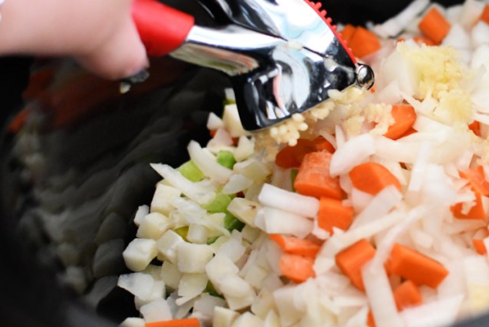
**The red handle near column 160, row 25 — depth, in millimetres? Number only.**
362

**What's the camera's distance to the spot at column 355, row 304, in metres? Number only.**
0.388

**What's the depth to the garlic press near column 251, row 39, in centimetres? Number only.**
39.6

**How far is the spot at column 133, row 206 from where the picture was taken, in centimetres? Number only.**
47.0

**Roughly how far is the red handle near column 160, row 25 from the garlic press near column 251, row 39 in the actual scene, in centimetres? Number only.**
4.2

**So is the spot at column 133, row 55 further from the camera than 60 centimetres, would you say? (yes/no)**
no

